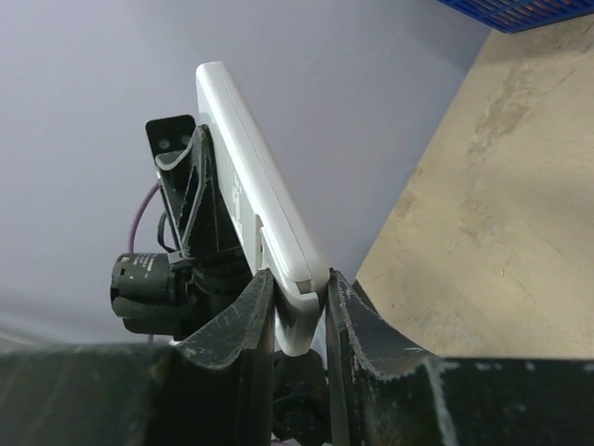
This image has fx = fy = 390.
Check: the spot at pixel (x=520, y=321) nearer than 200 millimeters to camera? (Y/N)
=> N
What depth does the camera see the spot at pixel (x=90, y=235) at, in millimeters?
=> 634 millimeters
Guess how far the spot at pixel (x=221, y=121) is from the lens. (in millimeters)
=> 164 millimeters
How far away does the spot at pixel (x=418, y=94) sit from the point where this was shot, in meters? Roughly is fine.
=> 0.62 meters
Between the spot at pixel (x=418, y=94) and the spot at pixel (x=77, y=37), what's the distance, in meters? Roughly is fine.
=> 0.50 meters
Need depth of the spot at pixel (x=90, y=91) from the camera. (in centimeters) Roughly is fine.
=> 58 centimeters
